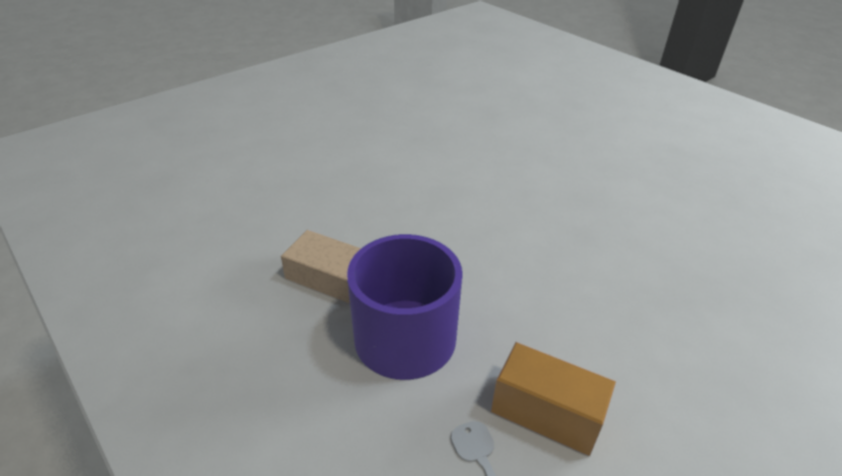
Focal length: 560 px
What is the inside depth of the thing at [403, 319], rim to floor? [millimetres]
64 mm
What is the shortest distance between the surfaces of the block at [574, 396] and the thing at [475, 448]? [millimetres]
11 mm
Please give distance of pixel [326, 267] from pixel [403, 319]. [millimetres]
110 mm
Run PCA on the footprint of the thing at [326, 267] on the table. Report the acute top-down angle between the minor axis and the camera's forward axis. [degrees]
26°
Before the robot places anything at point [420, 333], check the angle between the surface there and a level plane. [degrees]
90°
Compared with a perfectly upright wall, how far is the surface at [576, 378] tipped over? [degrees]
90°
